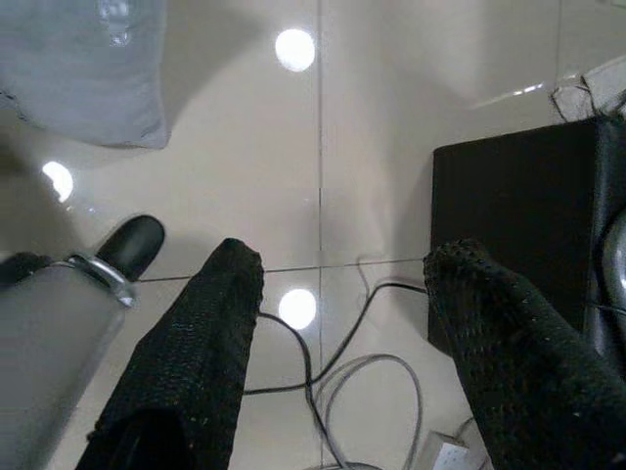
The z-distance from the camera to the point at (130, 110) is 48.9 centimetres.
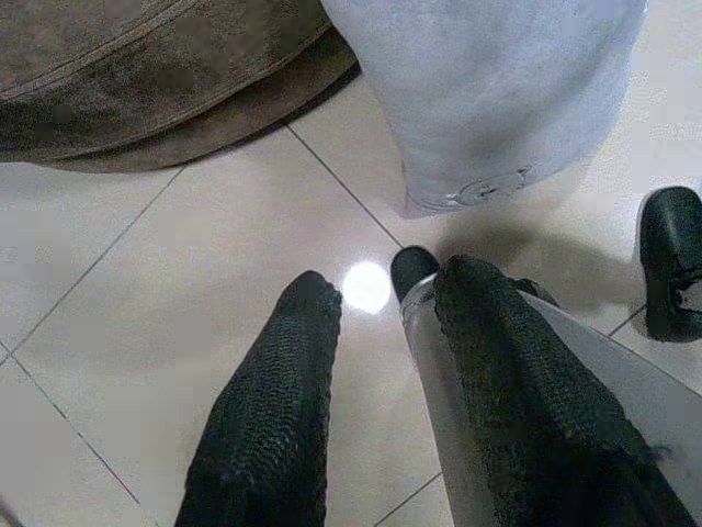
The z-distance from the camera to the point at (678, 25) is 54.1 centimetres.
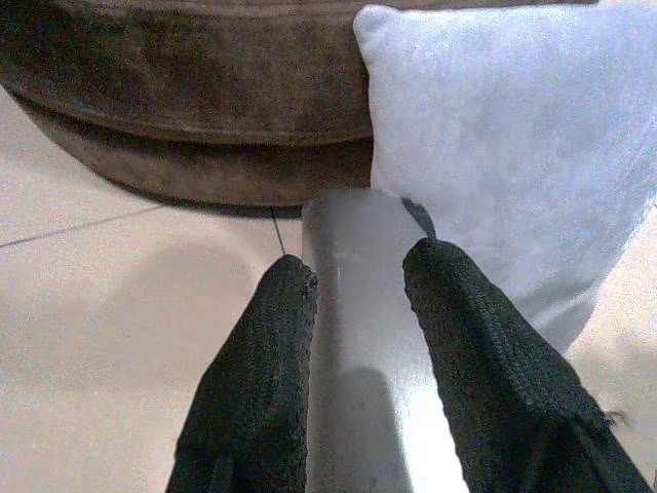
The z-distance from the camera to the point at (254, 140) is 39.9 centimetres.
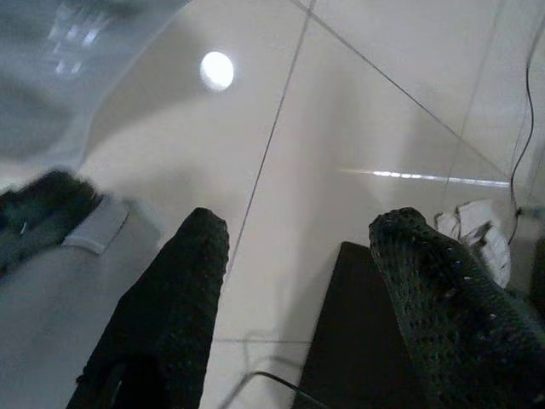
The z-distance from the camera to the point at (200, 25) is 49.2 centimetres.
